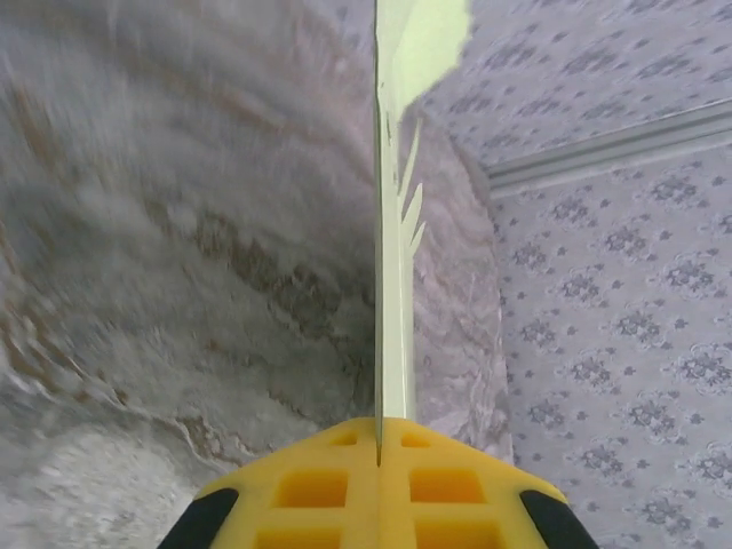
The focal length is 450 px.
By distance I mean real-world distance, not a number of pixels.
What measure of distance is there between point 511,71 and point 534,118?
0.370 ft

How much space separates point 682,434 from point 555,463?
0.526 feet

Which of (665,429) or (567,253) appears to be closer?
(665,429)

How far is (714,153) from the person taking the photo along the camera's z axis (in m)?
0.57

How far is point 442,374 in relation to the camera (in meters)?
0.44

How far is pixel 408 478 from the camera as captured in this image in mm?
67

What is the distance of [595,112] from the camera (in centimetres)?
55.6

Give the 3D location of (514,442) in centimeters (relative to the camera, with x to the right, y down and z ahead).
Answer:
(20.8, 24.3, 65.2)

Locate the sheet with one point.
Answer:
(392,332)

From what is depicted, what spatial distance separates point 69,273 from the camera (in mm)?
175

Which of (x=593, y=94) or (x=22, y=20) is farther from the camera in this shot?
(x=593, y=94)

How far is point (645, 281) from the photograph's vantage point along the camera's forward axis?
0.59 meters

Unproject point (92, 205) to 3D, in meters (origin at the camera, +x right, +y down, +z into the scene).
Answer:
(-0.117, -0.029, 0.186)

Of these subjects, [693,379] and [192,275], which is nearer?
[192,275]

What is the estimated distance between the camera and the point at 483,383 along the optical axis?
53.0 cm

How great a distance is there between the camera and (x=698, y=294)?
21.88 inches

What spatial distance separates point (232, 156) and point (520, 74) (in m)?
0.35

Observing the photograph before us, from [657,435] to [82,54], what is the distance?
2.217 feet
